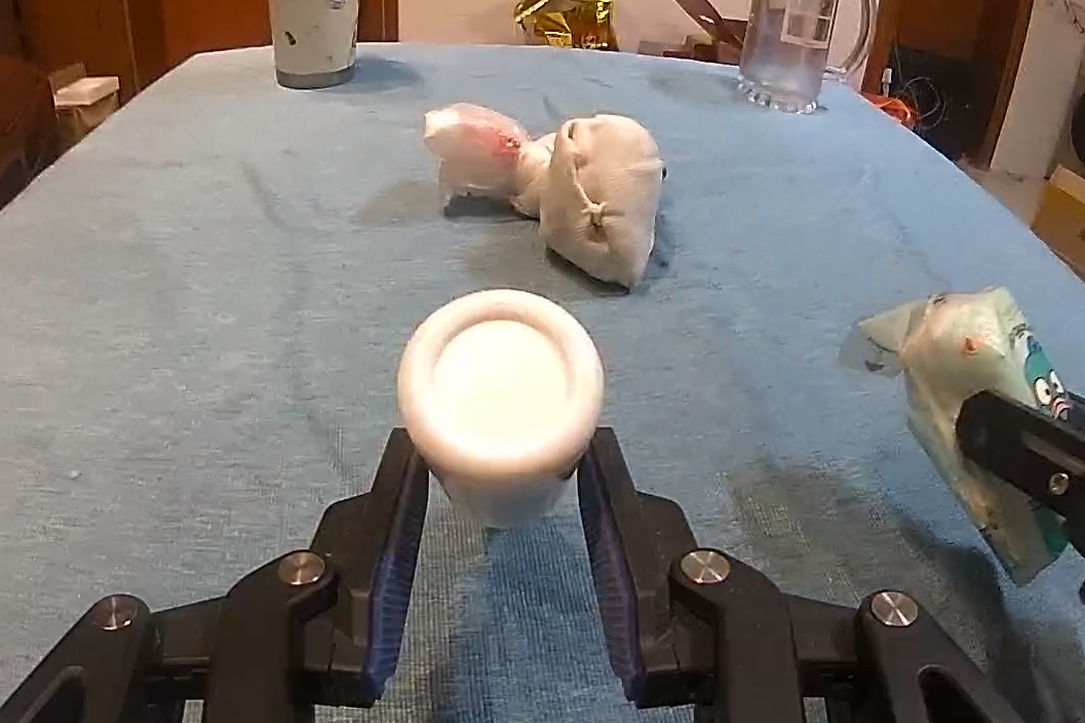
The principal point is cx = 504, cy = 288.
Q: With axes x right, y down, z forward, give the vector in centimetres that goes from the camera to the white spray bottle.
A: -0.1, 1.5, 8.9
